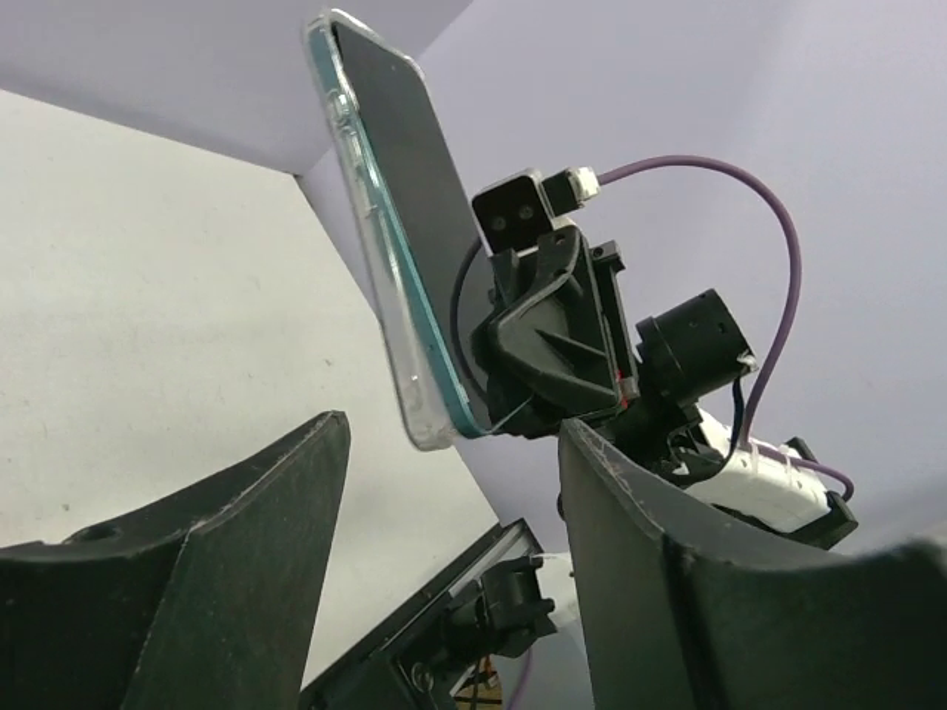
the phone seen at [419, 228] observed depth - 19.4 centimeters
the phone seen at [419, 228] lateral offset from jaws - left: 1.3 centimeters
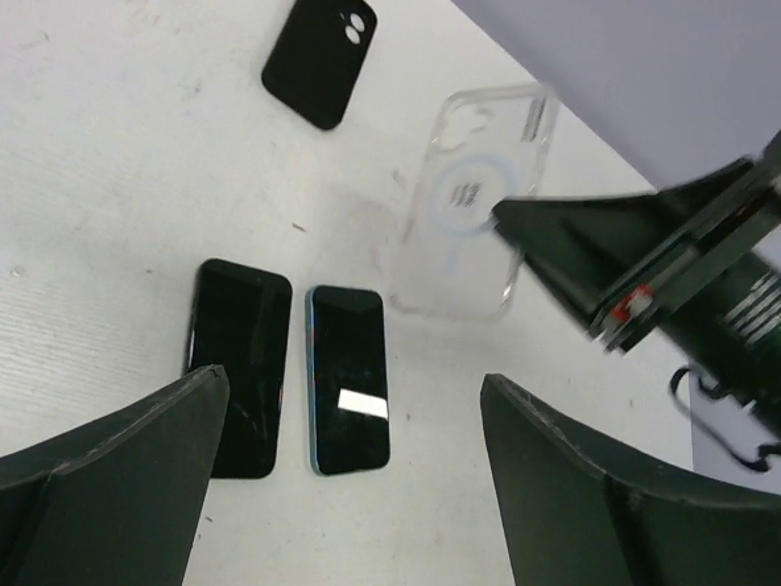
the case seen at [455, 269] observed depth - 31.0 centimeters
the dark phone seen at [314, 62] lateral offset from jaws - left: 4.8 centimeters
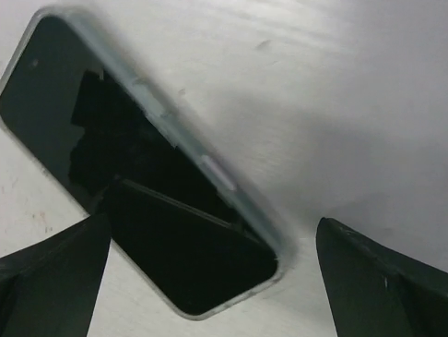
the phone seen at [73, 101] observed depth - 16.1 centimeters
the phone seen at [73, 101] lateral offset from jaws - left: 6.3 centimeters
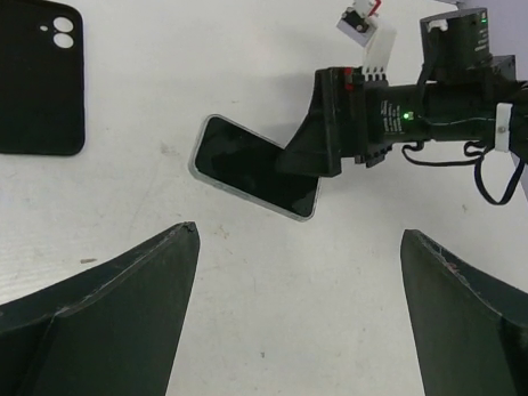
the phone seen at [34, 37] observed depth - 40.6 centimeters
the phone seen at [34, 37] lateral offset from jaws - left: 25.3 centimeters
